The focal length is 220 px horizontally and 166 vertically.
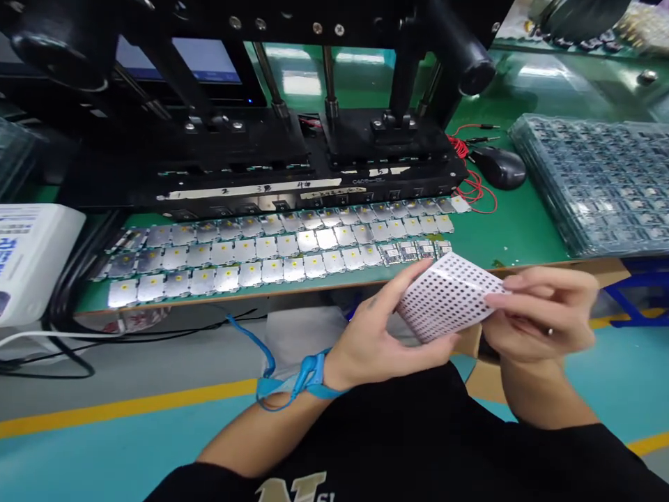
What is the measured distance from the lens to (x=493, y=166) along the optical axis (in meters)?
0.285

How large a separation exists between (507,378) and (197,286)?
365 mm

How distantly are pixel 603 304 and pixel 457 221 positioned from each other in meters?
1.289

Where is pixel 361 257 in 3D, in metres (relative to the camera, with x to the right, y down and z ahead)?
(0.033, 0.011, 0.258)

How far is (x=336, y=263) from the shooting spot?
0.845ft

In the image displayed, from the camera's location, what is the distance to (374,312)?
161mm

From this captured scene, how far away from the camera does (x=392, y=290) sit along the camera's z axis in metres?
0.159

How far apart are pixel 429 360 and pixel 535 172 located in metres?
0.391

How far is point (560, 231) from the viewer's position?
250 mm

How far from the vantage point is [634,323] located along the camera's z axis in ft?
2.492

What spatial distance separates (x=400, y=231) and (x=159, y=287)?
266 mm

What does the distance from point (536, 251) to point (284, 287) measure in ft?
1.095

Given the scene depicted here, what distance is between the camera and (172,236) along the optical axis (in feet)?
0.943

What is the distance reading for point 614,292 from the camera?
74.8 centimetres

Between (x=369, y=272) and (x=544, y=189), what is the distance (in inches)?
12.47

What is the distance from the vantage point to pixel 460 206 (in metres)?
0.277

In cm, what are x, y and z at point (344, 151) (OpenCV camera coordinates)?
(1.2, -14.6, 24.3)

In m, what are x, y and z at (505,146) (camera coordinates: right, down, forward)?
(0.298, -0.245, 0.323)
